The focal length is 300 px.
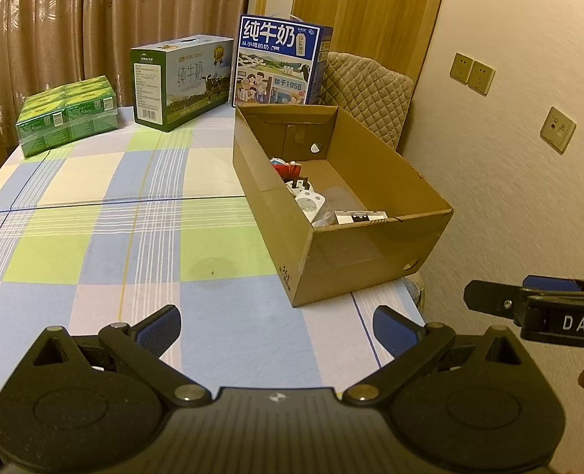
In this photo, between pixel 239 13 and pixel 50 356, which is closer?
pixel 50 356

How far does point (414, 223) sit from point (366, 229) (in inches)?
2.85

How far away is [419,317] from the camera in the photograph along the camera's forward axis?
37.6cm

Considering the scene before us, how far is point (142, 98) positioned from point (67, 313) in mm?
537

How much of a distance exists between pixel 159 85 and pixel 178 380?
67.0 centimetres

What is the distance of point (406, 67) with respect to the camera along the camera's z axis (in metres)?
0.848

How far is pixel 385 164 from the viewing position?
1.514ft

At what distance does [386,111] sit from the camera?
881mm

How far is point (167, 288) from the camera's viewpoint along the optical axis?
34.6cm

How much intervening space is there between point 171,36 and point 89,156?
1.121 meters

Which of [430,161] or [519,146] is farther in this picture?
[430,161]

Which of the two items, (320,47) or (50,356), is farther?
(320,47)

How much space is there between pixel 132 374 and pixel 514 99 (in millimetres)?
905

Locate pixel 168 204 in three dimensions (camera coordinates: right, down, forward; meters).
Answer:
(-0.204, -0.054, 0.458)

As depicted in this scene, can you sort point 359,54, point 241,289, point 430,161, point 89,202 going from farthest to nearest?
point 430,161 → point 359,54 → point 89,202 → point 241,289

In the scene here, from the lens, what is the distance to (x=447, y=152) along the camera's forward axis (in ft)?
2.756

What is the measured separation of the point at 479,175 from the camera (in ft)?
2.409

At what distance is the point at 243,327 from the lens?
1.079 feet

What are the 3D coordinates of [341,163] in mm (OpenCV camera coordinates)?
(102, -150, 585)

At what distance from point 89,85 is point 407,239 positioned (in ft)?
2.757

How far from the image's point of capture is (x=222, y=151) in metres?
0.600

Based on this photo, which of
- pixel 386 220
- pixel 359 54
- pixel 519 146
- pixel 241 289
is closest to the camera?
pixel 386 220

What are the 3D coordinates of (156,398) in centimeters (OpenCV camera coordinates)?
(-2.9, 3.6, 5.3)
